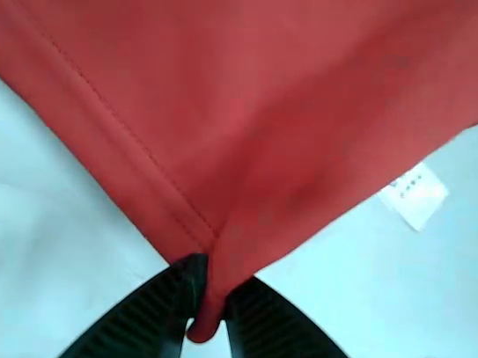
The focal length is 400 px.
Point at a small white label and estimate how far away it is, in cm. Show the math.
Position in the image: (413, 195)
Edges: (398, 213), (433, 172)
Size in pixels = sqrt((433 - 398)**2 + (213 - 172)**2) = 54 px
Actual size ~ 2.2 cm
Distance = focal length * actual size / size in pixels = 400 * 2.2 / 54 = 16.3 cm
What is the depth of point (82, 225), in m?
0.16
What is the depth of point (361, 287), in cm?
18.6
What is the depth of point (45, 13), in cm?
12.7
